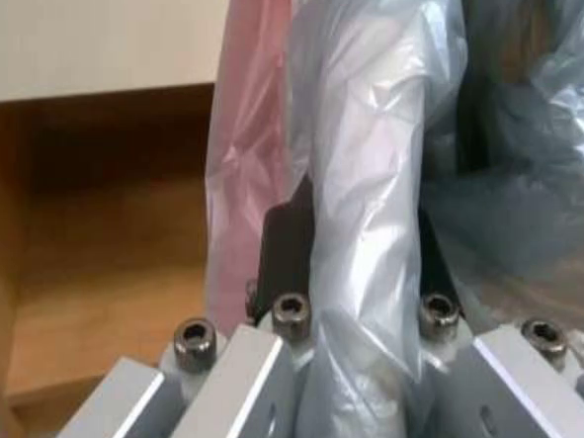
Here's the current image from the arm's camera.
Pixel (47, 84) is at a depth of 273 mm.
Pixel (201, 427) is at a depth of 74 mm.
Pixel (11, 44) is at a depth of 256 mm.
